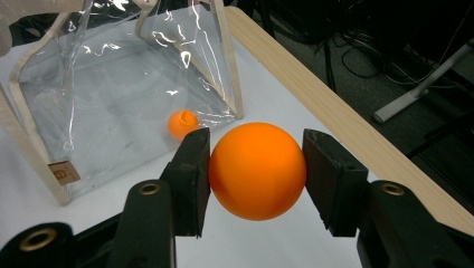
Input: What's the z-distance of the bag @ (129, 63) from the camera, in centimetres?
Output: 39.3
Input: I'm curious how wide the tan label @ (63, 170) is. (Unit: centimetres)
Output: 1.9
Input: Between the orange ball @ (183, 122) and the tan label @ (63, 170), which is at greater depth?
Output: orange ball
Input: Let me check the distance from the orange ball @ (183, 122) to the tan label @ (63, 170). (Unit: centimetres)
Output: 13.4
